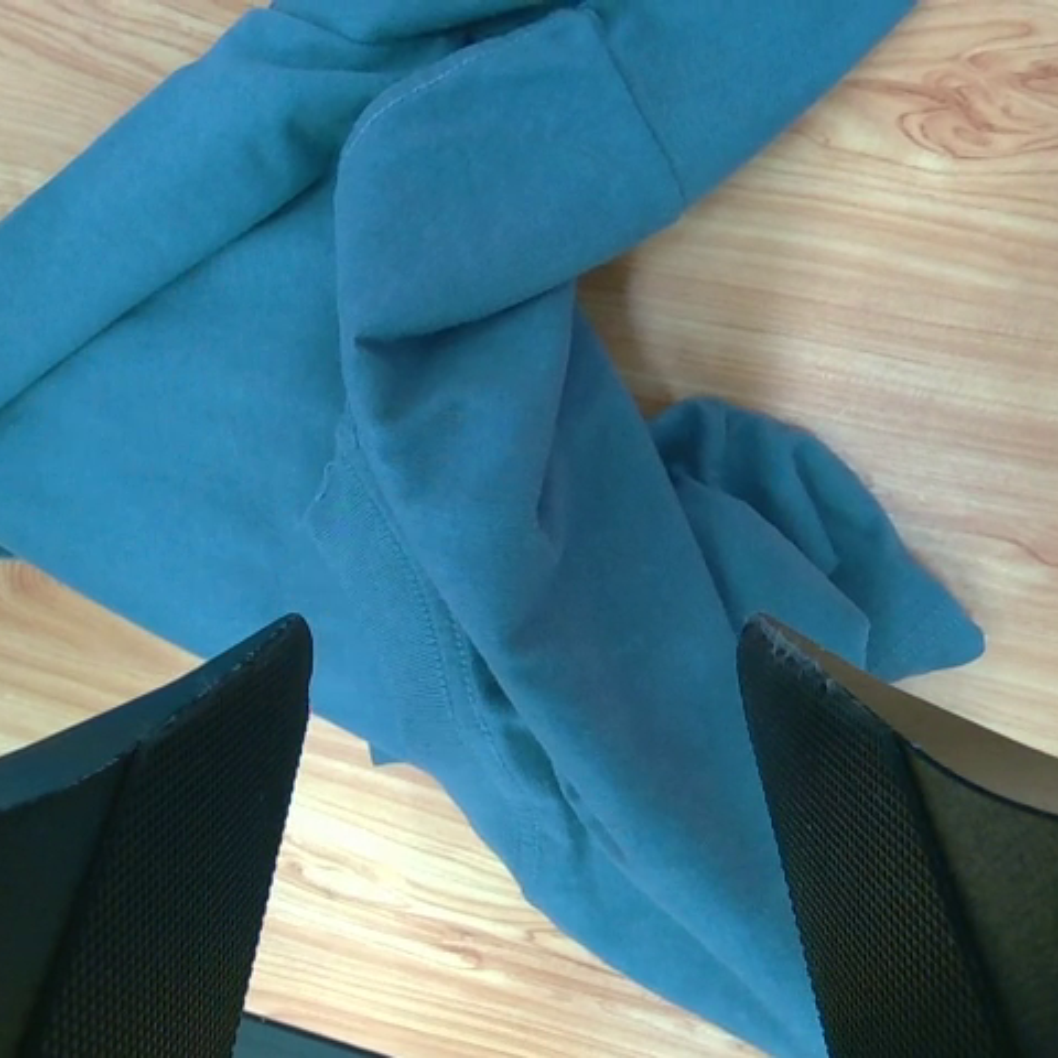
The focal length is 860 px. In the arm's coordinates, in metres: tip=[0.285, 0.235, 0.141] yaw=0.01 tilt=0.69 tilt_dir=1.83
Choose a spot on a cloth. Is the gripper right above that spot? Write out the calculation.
Cloth: at (270, 364)
Where the gripper would land: (575, 567)
Gap right in the picture ≈ -0.092 m
Gap up in the picture ≈ 0.047 m
Picture right, in the arm's axes = (cos(yaw), sin(yaw)) = (cos(0.01), sin(0.01)) = (1.000, 0.010)
Picture up, in the arm's axes = (-sin(yaw), cos(yaw)) = (-0.010, 1.000)
Move = gap right × picture right + gap up × picture up = -0.092 × (1.000, 0.010) + 0.047 × (-0.010, 1.000) = (-0.092, 0.046) m
New position = tip + move = (0.285, 0.235) + (-0.092, 0.046) = (0.193, 0.281) m
Distance to move = √((-0.092)² + 0.046²) = 0.103 m
Lined up (within 0.02 m)? 0.103 ≥ 0.02, so no
